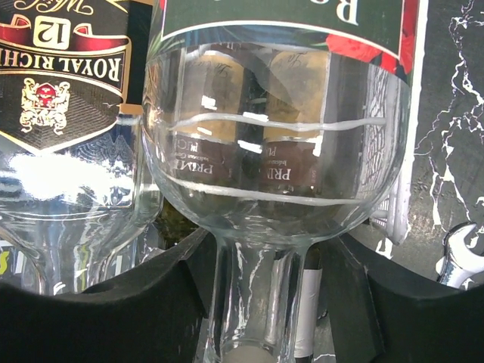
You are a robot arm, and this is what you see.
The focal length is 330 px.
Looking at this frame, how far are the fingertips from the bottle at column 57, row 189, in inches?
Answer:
approx. 3.4 in
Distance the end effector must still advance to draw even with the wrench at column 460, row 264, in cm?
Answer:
approx. 2.8 cm
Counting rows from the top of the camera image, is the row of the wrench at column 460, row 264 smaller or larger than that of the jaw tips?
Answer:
larger
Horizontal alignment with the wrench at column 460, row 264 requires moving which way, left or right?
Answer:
right
